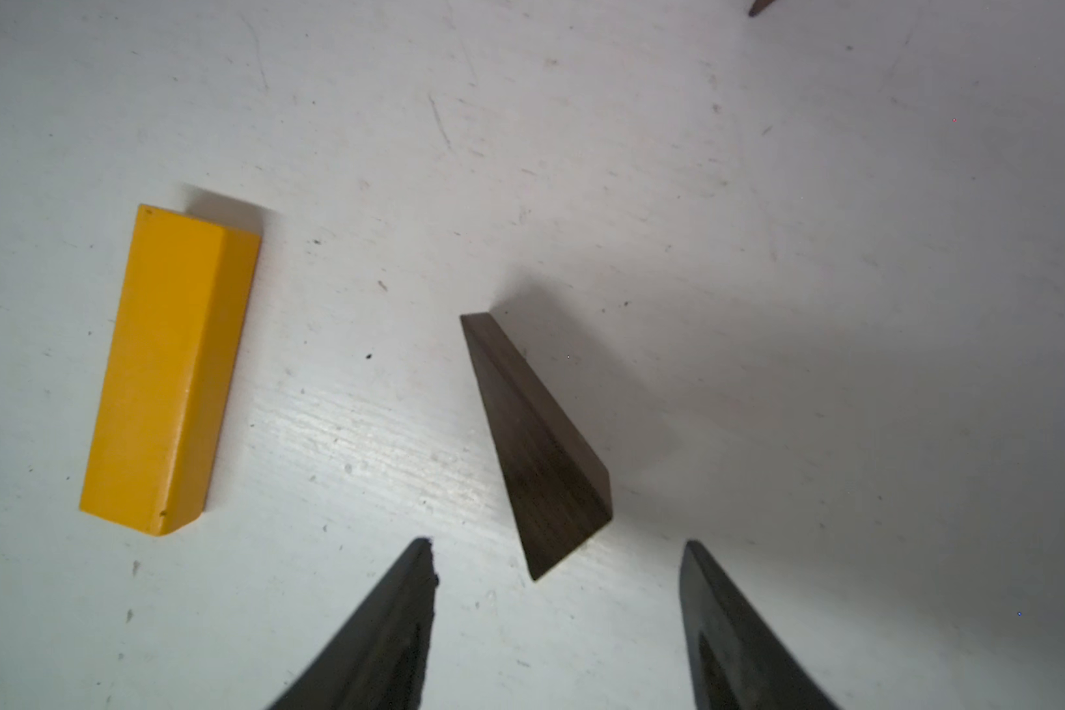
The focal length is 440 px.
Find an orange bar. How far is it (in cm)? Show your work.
Pixel: (193, 258)
Edges: (135, 528), (200, 220)
Span in pixels = √((200 - 135)² + (528 - 220)²) = 315 px
Physical span ≈ 8.9 cm
Distance = focal length · physical span / span in pixels = 440 · 8.9 / 315 = 12.4 cm
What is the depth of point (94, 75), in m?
0.142
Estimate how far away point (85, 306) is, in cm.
14.6
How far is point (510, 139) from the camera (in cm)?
13.3
